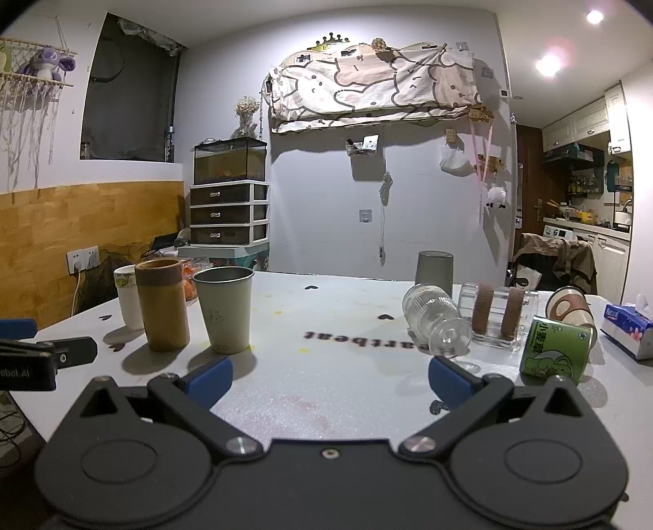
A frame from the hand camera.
dist the brown-and-white cup at pixel x=569, y=307 to pixel x=231, y=150: 1.318 metres
depth reading for the white table at pixel x=327, y=310: 0.547 metres
nearer the camera, pixel x=285, y=157 or the grey cup at pixel x=435, y=271: the grey cup at pixel x=435, y=271
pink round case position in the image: not in view
green cup (x, y): x=556, y=351
